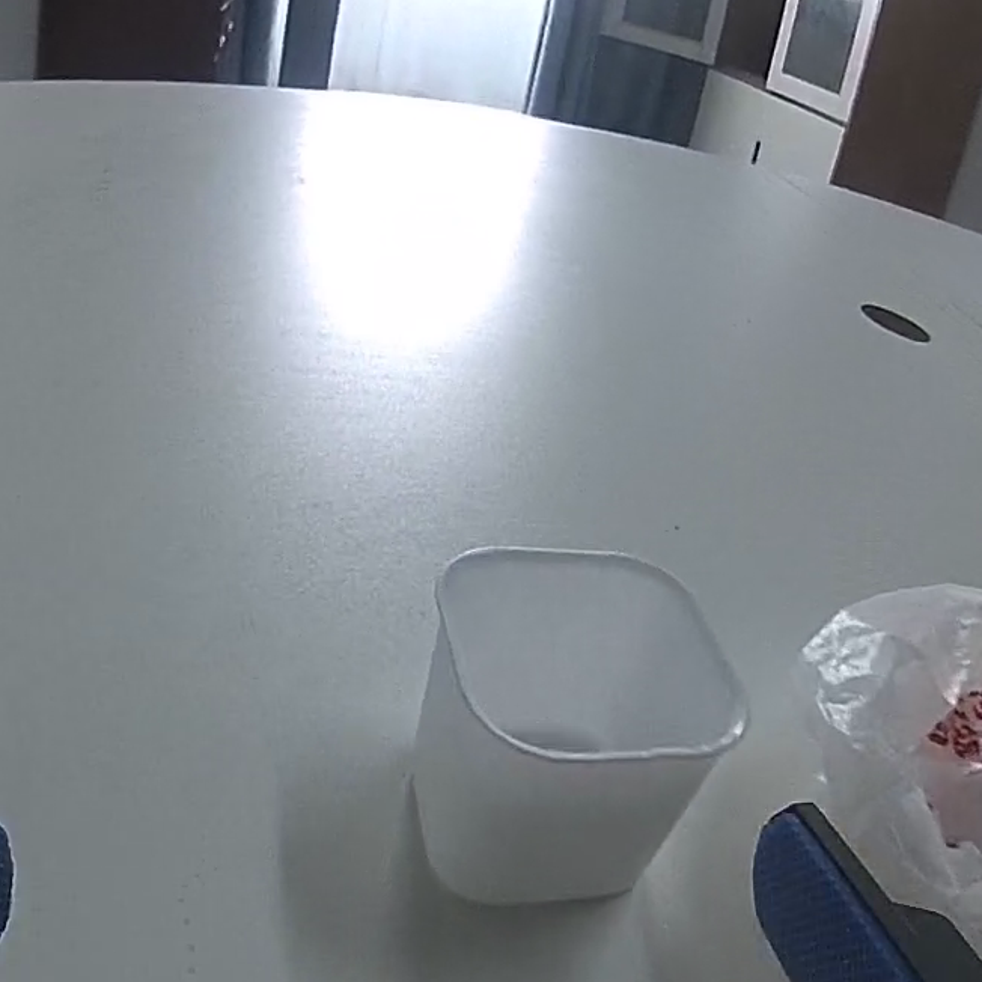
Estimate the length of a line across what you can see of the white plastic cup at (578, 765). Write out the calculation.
Physical size ≈ 7.8 cm
Endpoints: (572, 898), (590, 552)
Apparent size = √((590 - 572)² + (898 - 552)²) = 346 px
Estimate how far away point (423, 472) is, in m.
0.33
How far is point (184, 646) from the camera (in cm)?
24.7
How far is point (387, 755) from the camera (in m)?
0.23
